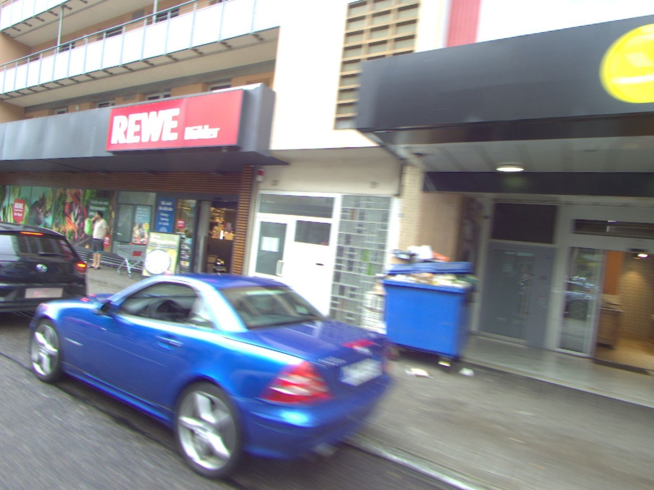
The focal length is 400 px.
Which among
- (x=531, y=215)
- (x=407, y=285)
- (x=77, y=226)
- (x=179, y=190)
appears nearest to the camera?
(x=407, y=285)

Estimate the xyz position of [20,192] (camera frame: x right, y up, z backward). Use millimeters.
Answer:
(-13545, 2239, -17806)

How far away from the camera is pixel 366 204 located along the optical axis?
8062mm

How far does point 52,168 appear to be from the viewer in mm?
14995

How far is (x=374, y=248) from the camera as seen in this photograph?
8521 millimetres

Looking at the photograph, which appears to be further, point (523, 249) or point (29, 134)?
point (29, 134)

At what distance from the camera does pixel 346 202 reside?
8.24 m

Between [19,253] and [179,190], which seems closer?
[19,253]

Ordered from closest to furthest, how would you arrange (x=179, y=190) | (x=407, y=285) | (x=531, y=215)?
(x=407, y=285)
(x=531, y=215)
(x=179, y=190)

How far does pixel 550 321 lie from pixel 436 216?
378 centimetres

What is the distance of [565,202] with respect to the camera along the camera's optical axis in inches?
329

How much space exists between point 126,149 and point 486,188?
330 inches

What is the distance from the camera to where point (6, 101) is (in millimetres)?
17317

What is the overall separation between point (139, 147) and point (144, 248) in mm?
3692

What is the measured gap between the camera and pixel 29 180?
56.6 feet

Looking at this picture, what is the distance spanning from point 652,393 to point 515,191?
3502 millimetres

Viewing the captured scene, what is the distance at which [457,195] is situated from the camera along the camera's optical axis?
660cm

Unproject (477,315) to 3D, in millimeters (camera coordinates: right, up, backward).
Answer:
(3391, -1524, -9098)

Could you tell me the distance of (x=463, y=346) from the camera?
19.7 ft

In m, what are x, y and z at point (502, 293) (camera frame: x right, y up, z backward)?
(3.88, -1.03, -8.88)

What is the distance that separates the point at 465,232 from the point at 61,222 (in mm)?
15327

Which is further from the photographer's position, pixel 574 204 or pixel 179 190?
pixel 179 190

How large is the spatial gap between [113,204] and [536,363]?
43.8 feet
